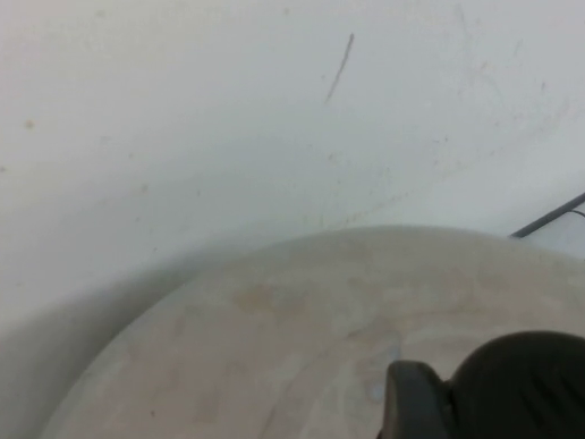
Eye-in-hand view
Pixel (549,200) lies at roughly 44 centimetres from the camera.
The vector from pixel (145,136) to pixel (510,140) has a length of 22 centimetres.
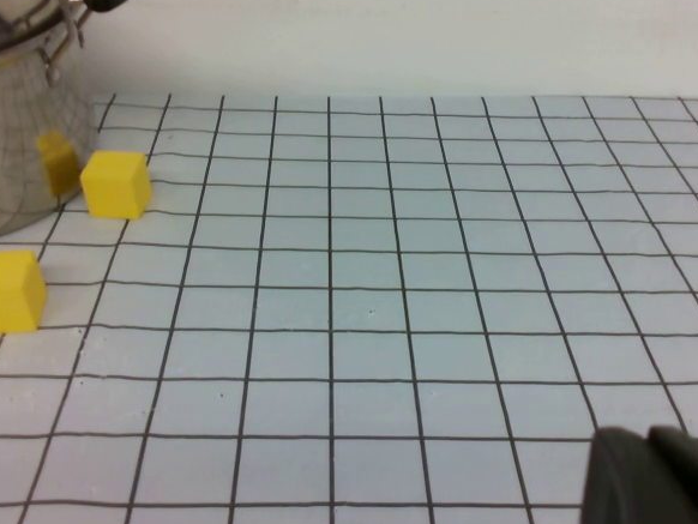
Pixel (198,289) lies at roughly 47 centimetres from the camera.
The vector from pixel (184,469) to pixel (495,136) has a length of 42 centimetres.
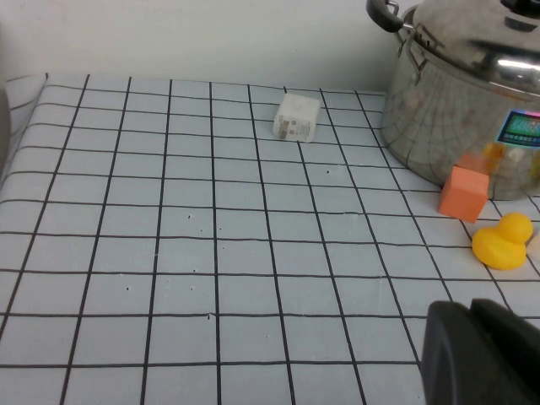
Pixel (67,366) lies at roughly 32 centimetres from the camera.
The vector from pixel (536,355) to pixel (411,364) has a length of 29 centimetres.
